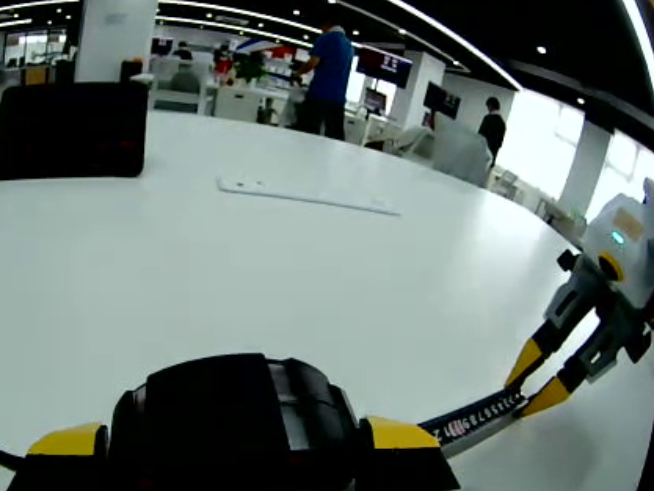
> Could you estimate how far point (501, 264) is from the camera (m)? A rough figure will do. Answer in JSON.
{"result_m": 0.54}
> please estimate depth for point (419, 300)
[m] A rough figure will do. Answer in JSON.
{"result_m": 0.32}
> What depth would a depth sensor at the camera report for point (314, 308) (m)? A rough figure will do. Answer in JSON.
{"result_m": 0.26}
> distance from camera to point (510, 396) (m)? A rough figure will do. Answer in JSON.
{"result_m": 0.23}
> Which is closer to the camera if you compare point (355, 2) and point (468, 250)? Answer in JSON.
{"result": "point (468, 250)"}
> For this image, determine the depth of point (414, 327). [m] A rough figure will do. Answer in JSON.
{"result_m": 0.28}
